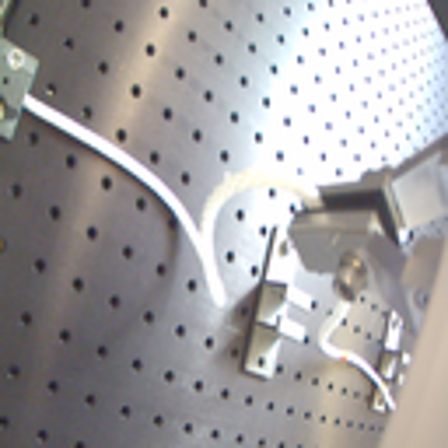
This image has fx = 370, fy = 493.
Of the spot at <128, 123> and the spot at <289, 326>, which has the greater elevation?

spot at <289, 326>

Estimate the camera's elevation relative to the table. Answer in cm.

21.9

